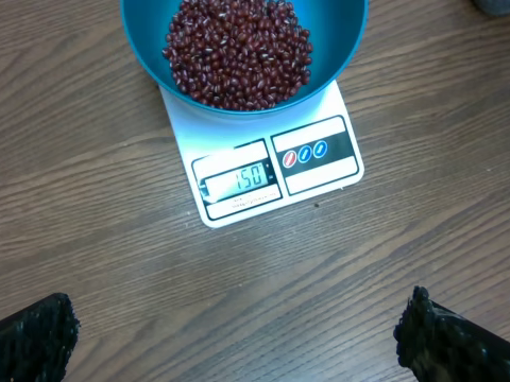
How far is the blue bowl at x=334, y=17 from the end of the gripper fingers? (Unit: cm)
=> The blue bowl at x=334, y=17 is 25.7 cm away.
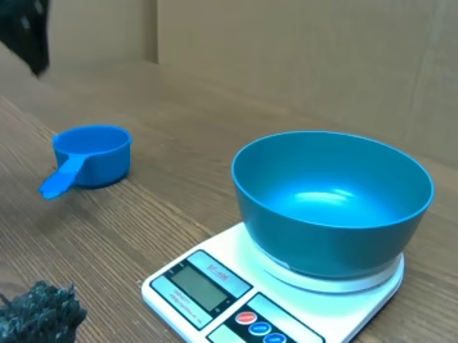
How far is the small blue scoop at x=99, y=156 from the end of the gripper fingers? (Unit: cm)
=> The small blue scoop at x=99, y=156 is 42.9 cm away.
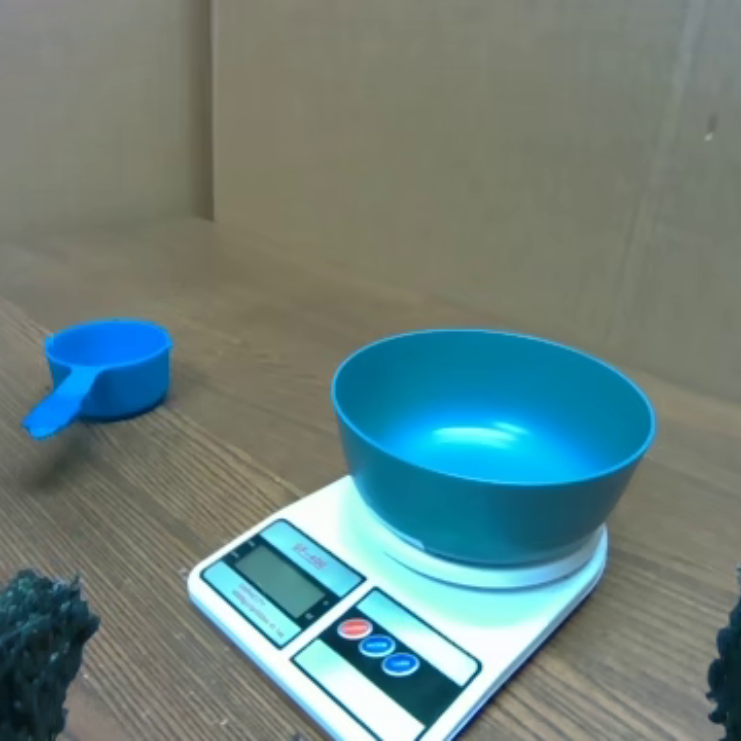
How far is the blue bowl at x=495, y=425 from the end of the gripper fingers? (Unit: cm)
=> The blue bowl at x=495, y=425 is 33.3 cm away.
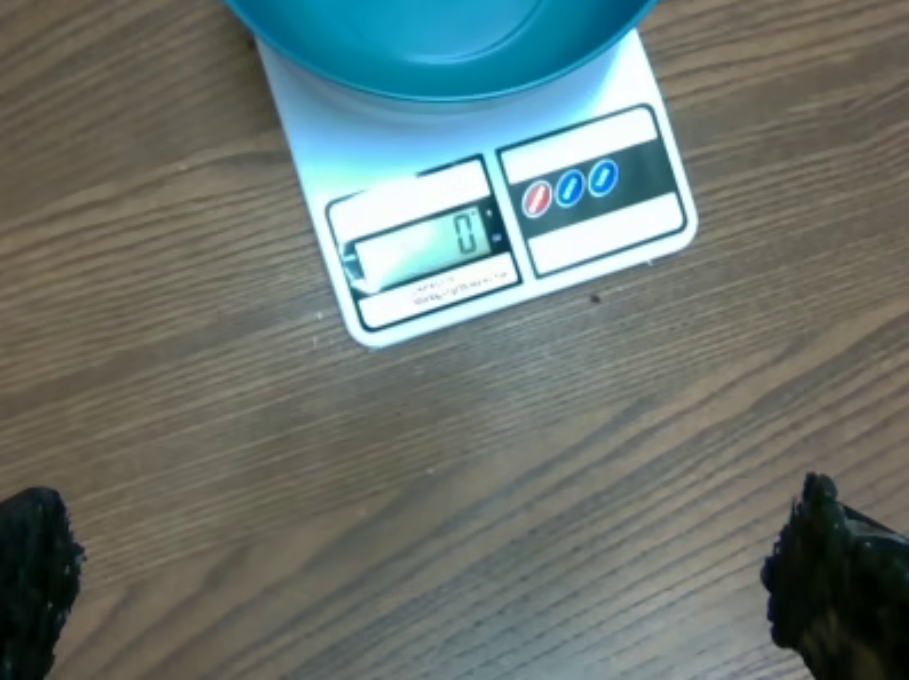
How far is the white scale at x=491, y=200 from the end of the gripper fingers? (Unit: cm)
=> The white scale at x=491, y=200 is 21.8 cm away.
